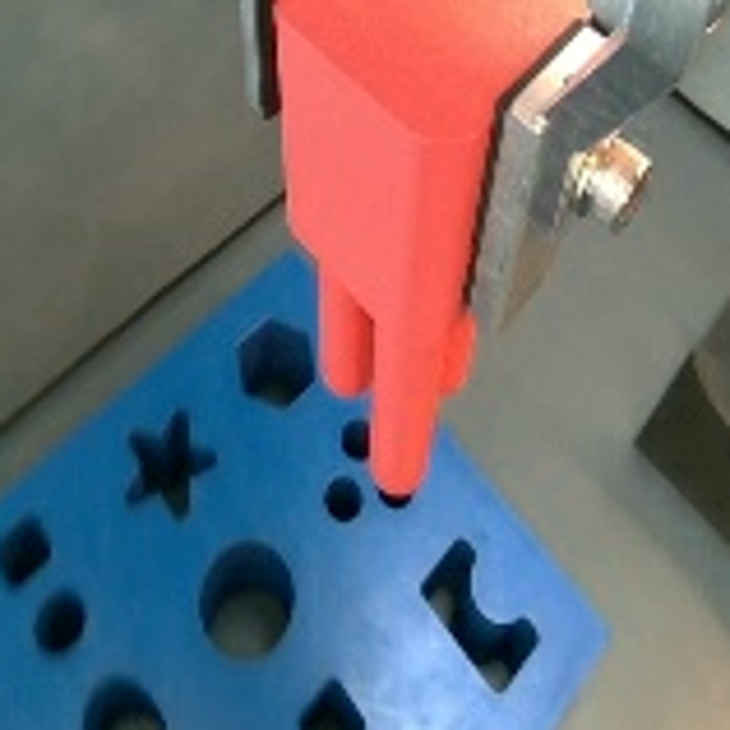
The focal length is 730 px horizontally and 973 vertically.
(1) Between the spot at (482,127) and the blue board at (25,616), which is nearer the lens?
Solution: Pretty sure it's the spot at (482,127).
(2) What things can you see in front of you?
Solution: A red pronged piece, a blue board with shaped holes, metal gripper parts
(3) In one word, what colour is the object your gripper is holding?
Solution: Red
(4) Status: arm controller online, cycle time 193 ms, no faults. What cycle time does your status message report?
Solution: 193 ms
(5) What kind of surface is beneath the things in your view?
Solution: A plain grey surface
